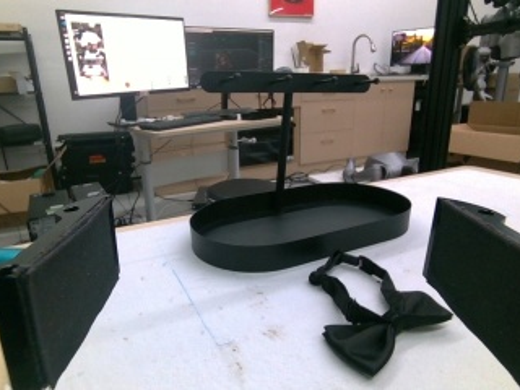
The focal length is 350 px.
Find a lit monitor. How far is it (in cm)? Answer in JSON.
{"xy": [122, 54], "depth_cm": 163.8}
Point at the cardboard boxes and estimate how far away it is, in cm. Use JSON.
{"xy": [506, 137], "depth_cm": 176.1}
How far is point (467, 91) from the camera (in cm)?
352.8
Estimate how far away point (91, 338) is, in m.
0.273
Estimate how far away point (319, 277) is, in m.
0.330
